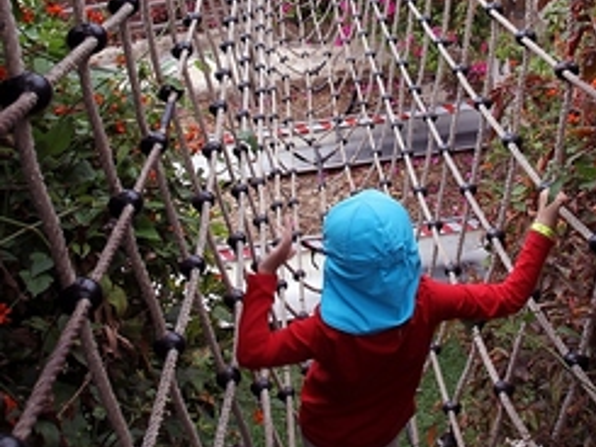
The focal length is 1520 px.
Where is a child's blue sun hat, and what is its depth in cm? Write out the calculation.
Position in the image: (368, 263)
Edge pixels: (366, 331), (373, 190)
Size in the image = √((373 − 366)² + (331 − 190)²) = 141 px
Real size ≈ 27.3 cm
Distance = focal length × real size / size in the image = 1520 × 27.3 / 141 = 294.3 cm
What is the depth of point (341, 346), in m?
3.00
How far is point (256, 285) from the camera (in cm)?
304.9
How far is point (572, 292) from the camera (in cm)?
317.3
